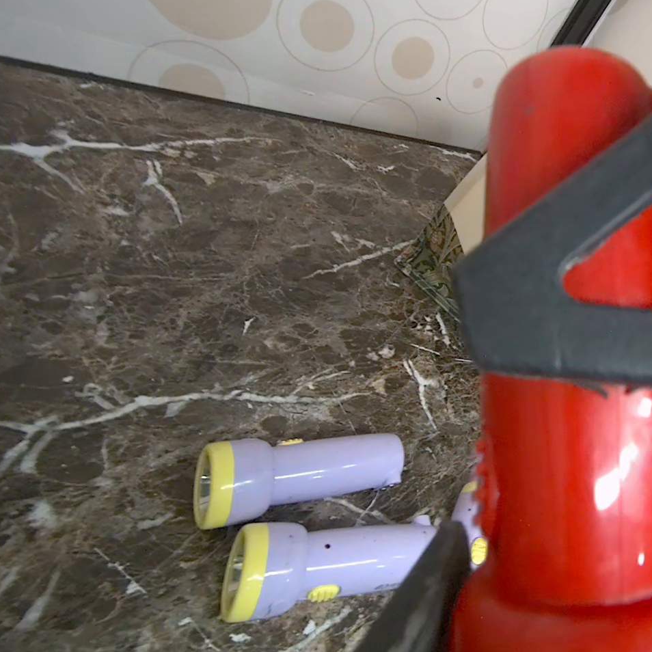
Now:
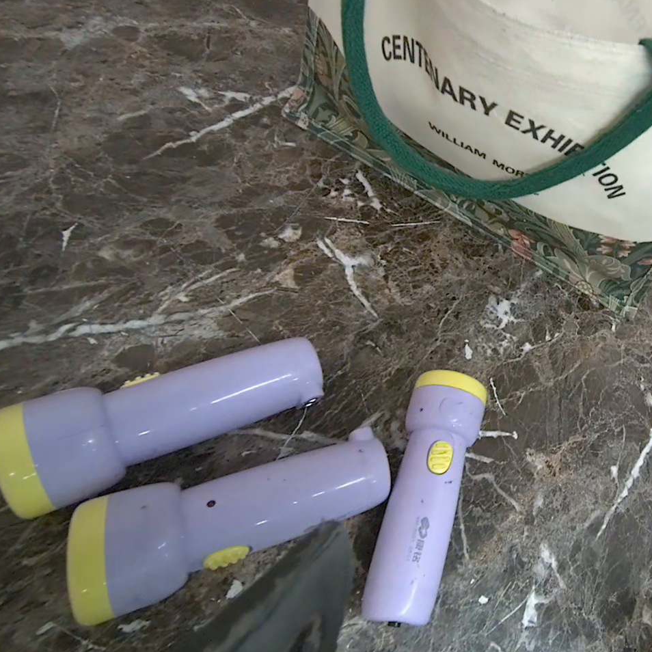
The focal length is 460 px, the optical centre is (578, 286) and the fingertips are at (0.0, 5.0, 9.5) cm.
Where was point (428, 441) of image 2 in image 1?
[472, 536]
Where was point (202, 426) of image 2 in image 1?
[322, 487]
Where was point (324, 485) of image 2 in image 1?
[398, 553]
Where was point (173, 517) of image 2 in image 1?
[304, 550]
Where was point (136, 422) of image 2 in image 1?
[288, 473]
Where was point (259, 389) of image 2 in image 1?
[362, 468]
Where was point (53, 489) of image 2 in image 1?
[234, 508]
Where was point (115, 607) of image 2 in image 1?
[254, 612]
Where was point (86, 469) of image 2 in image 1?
[253, 499]
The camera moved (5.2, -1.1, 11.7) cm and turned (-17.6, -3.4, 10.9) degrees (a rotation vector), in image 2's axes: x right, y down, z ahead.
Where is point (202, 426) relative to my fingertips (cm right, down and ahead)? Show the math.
Match in image 1: (322, 487)
Lens distortion: small
Corrected for the turn = (322, 487) rotated by (17.6, 3.4, -10.9) degrees = (402, 368)
Shift in x = 402 - 202 = 200 px
Pixels from centre = 402 - 578 = -176 px
Depth = (focal length * move right - pixels from centre * move ahead) / shift = (460 * 5.2 - (-176) * 11.7) / 200 = (2392 - (-2059.2)) / 200 = 4451.2 / 200 = 22.3 cm
Right of the camera ≈ -18.3 cm
Down from the camera ≈ 6.4 cm
Offset = (right, down, depth) - fingertips = (-18.3, 6.4, 22.3) - (0.0, 5.0, 9.5) = (-18.3, 1.4, 12.8) cm
Would the fingertips close on that exact spot? no
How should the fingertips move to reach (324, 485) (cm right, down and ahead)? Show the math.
Match in image 1: (398, 553)
Lens distortion: small
Corrected for the turn = (398, 553) rotated by (17.6, 3.4, -10.9) degrees = (482, 408)
Shift in x = 482 - 324 = 158 px
Pixels from centre = 482 - 578 = -96 px
Depth = (focal length * move right - pixels from centre * move ahead) / shift = (460 * 5.2 - (-96) * 11.7) / 158 = (2392 - (-1123.2)) / 158 = 3515.2 / 158 = 22.2 cm
Right of the camera ≈ -12.2 cm
Down from the camera ≈ 9.0 cm
Offset = (right, down, depth) - fingertips = (-12.2, 9.0, 22.2) - (0.0, 5.0, 9.5) = (-12.2, 4.0, 12.7) cm
Would the fingertips close on that exact spot? no
